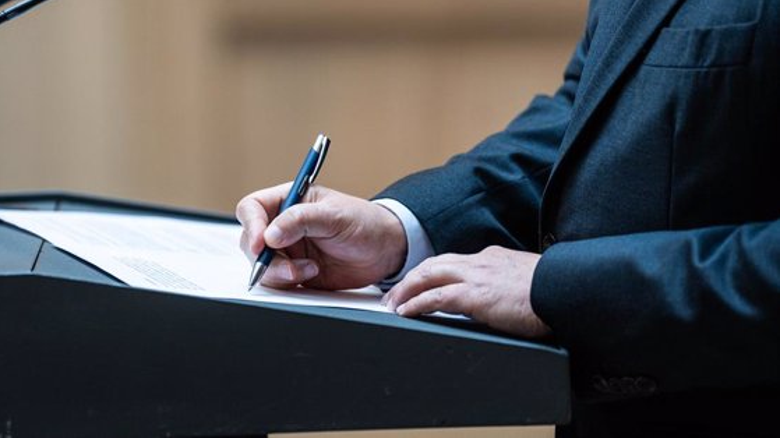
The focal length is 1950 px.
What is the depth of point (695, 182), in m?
1.45
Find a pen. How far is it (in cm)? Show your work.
Pixel: (293, 200)
Opposite edges: (249, 289), (325, 137)
Span in pixels = √((325 − 249)² + (289 − 137)²) = 170 px
Real span ≈ 13.6 cm
Distance from the camera = focal length × real span ÷ span in pixels = 1950 × 13.6 ÷ 170 = 156.0 cm
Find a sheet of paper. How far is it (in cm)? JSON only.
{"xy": [172, 257], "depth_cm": 153.1}
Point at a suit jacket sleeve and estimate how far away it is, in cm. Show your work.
Pixel: (494, 177)
Opposite edges: (430, 239), (586, 46)
Span in pixels = √((586 − 430)² + (239 − 46)²) = 248 px
Real span ≈ 21.2 cm
Distance from the camera = focal length × real span ÷ span in pixels = 1950 × 21.2 ÷ 248 = 166.7 cm
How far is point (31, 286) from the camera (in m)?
1.35
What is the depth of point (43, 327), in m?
1.35
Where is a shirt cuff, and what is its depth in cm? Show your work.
Pixel: (412, 240)
Opposite edges: (401, 202), (409, 271)
Span in pixels = √((409 − 401)² + (271 − 202)²) = 69 px
Real span ≈ 5.7 cm
Distance from the camera = focal length × real span ÷ span in pixels = 1950 × 5.7 ÷ 69 = 161.1 cm
